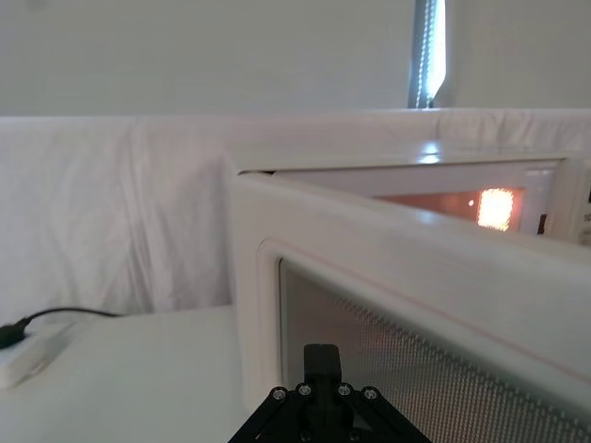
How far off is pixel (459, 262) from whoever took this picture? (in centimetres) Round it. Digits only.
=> 15
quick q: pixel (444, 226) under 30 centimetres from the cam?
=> yes
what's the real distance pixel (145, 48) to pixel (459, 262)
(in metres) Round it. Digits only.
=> 0.78
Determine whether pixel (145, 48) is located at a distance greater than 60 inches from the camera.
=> no
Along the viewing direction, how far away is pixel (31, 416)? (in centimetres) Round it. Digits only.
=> 39
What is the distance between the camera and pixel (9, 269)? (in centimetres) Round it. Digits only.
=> 59
